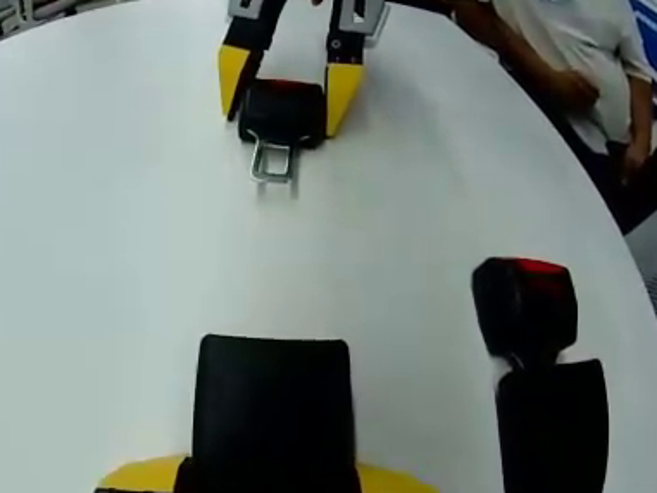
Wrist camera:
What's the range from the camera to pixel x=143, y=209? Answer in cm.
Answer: 16.5 centimeters
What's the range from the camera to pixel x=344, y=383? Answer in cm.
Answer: 10.4 centimeters
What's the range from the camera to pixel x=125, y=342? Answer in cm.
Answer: 12.3 centimeters
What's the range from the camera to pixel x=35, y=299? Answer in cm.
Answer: 12.4 centimeters
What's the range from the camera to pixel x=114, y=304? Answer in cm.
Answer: 13.2 centimeters
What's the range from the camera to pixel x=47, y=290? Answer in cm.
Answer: 12.8 centimeters
